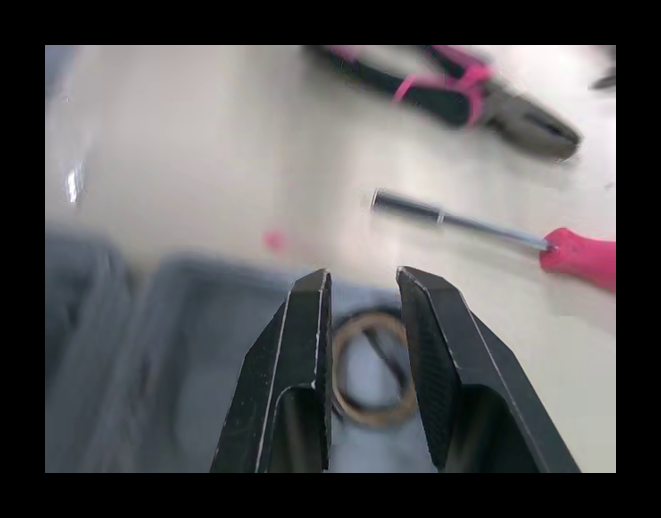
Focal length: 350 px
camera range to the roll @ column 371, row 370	13.9 centimeters
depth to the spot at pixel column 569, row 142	18.0 centimeters
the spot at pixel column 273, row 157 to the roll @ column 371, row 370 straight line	11.3 centimeters
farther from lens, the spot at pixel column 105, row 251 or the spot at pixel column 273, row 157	The spot at pixel column 273, row 157
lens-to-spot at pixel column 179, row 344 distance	13.3 centimeters
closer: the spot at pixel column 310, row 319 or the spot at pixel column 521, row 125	The spot at pixel column 310, row 319
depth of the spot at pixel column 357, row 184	17.9 centimeters
